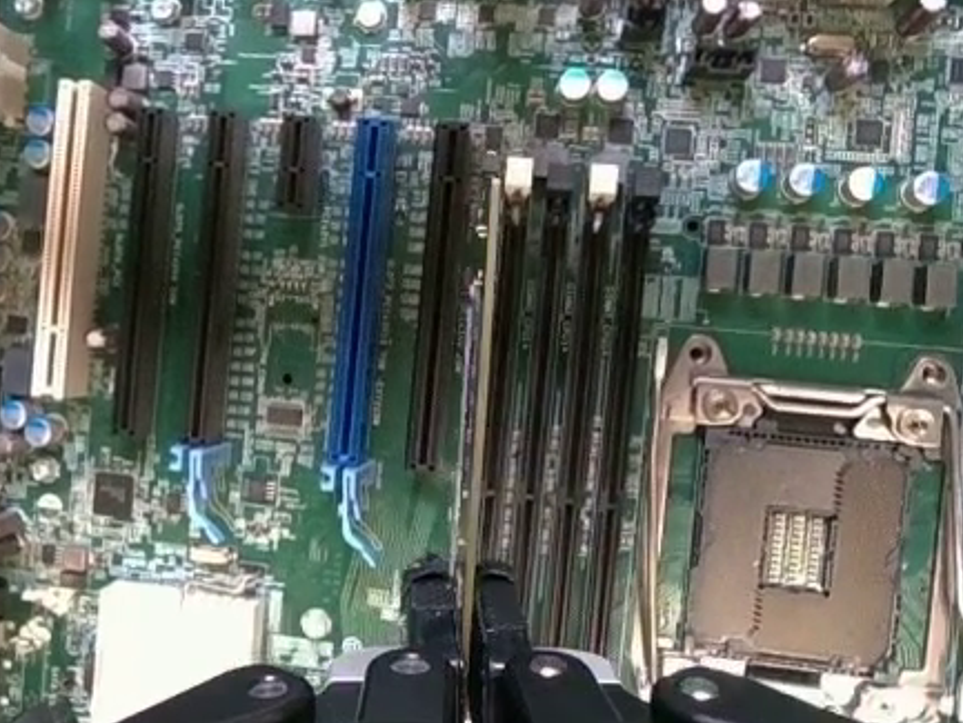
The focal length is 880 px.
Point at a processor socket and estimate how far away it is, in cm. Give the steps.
Location: (801, 526)
Endpoints: (647, 514), (961, 542)
Span in pixels = √((961 − 647)² + (542 − 514)²) = 315 px
Actual span ≈ 7.6 cm
Depth = focal length × actual span / span in pixels = 880 × 7.6 / 315 = 21.2 cm
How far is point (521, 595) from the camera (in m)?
0.228
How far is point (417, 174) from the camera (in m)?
0.235
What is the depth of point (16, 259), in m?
0.250
